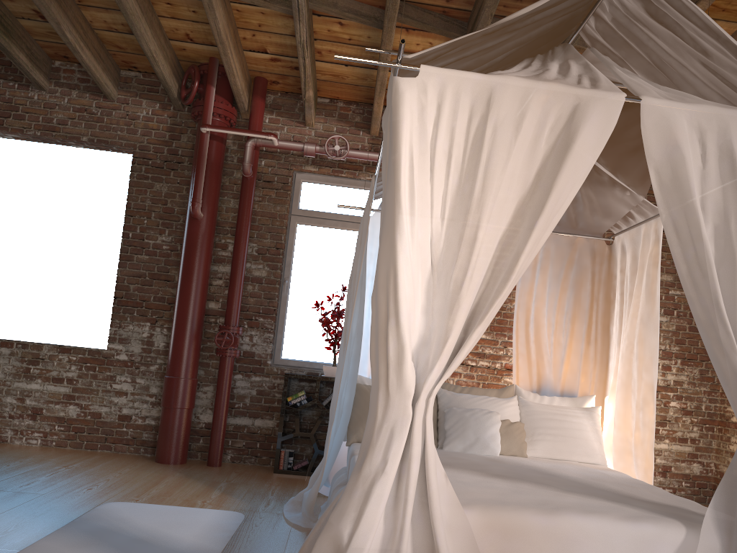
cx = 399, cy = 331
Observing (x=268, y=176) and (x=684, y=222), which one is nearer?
(x=684, y=222)

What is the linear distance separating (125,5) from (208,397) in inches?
121

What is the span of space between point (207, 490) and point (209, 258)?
202 cm

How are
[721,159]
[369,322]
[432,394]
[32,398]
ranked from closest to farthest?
[432,394] < [721,159] < [369,322] < [32,398]

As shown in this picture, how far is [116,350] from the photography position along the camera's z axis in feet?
18.2

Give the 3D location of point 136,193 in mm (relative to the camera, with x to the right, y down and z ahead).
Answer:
(-2344, -1224, 5629)

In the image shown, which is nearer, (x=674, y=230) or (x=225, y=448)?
(x=674, y=230)

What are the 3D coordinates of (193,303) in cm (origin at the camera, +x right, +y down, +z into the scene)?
(-174, -23, 534)

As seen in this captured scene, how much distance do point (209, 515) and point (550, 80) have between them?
298 centimetres

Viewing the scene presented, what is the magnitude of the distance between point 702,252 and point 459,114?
104cm

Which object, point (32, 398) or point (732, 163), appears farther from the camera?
point (32, 398)

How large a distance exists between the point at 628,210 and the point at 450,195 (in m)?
2.25

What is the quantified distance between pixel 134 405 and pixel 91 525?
7.77 ft

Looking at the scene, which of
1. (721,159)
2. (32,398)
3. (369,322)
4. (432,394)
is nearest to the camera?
(432,394)

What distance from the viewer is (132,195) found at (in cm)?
563

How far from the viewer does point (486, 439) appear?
4.01 meters

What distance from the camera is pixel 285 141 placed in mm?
5383

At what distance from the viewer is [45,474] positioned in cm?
442

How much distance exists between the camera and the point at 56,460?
16.2ft

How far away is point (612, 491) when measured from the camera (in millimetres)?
3109

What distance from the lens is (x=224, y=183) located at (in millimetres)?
5709

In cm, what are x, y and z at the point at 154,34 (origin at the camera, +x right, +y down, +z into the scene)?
(-184, -221, 473)

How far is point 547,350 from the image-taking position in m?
4.56
